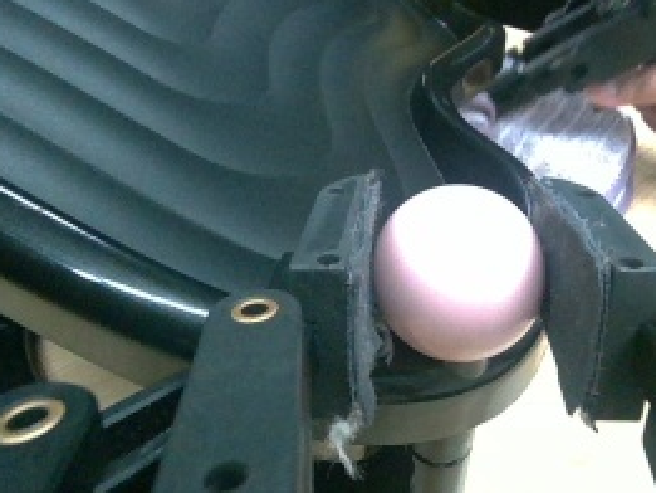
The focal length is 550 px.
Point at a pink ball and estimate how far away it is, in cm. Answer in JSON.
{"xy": [458, 250], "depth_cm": 9.1}
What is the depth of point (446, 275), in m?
0.089
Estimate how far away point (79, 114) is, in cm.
15.4
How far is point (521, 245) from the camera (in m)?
0.095
